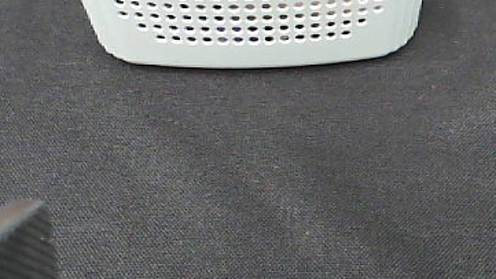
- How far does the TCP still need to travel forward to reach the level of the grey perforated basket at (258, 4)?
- Something like 0.314 m.
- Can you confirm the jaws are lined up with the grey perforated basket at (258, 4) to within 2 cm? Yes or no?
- No
